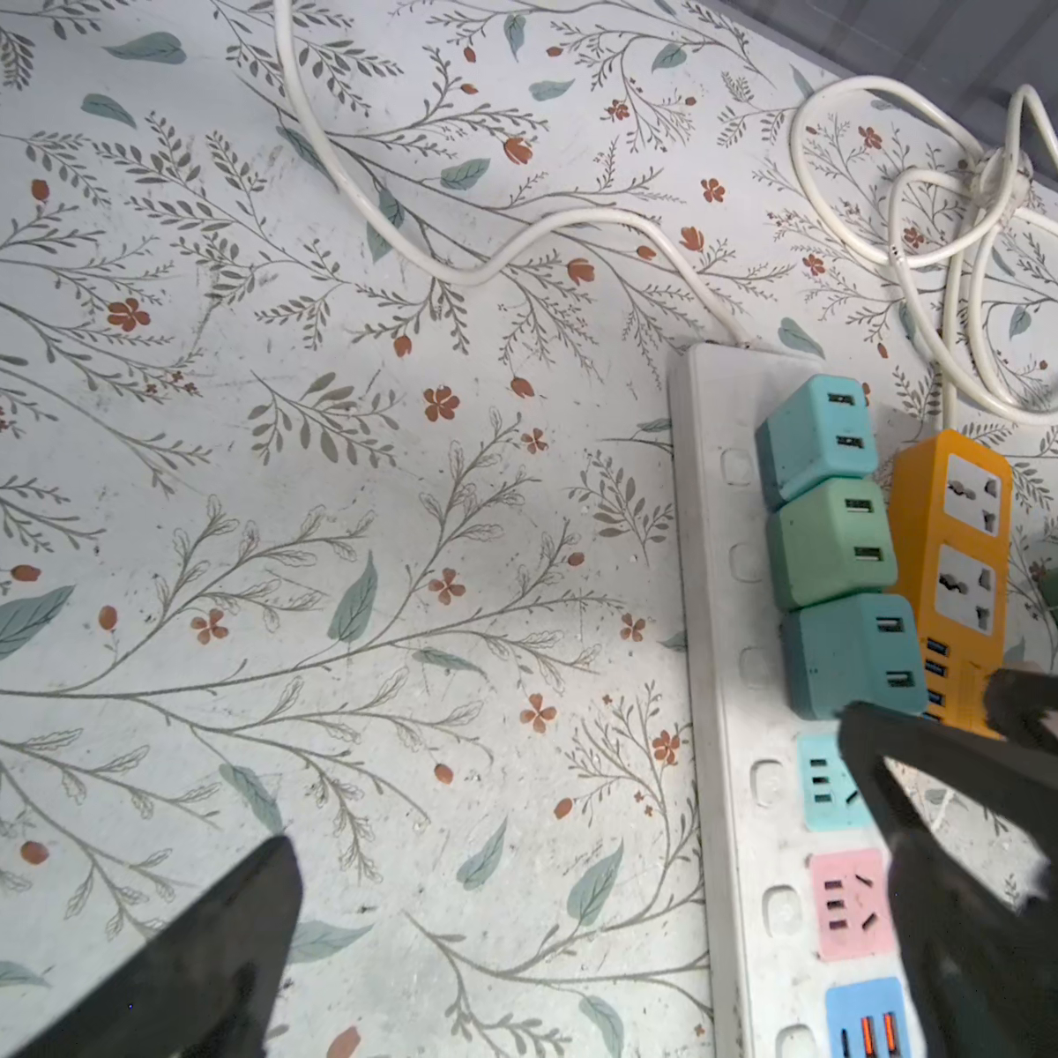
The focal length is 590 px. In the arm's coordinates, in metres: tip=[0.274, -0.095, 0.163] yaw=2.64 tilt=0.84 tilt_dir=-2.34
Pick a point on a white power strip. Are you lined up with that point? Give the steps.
White power strip: pixel (703, 585)
Where the gripper would land if it went straight down: (481, 796)
Error right in the image ≈ 0.087 m
Error up in the image ≈ 0.078 m
Image right, in the arm's axes = (cos(yaw), sin(yaw)) = (cos(2.64), sin(2.64)) = (-0.877, 0.481)
Image up, in the arm's axes = (-sin(yaw), cos(yaw)) = (-0.481, -0.877)
Move = error right * image right + error up * image up = 0.087 * (-0.877, 0.481) + 0.078 * (-0.481, -0.877) = (-0.114, -0.027) m
Goal = tip + move = (0.274, -0.095) + (-0.114, -0.027) = (0.160, -0.122) m
Length of the move = sqrt((-0.114)^2 + (-0.027)^2) = 0.117 m
Lined up (within 0.02 m)? 0.117 >= 0.02, so no
